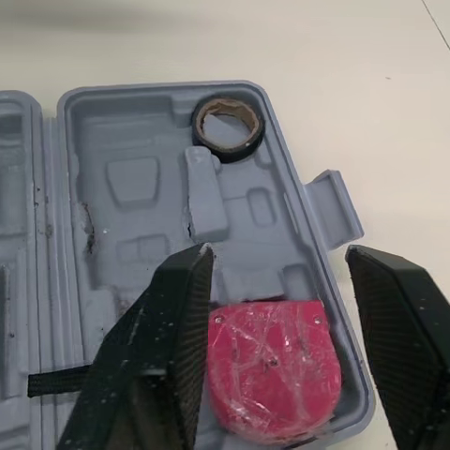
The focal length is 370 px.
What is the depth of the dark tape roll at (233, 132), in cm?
22.4
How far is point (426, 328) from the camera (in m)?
0.06
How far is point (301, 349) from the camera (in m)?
0.16
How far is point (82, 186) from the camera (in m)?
0.19
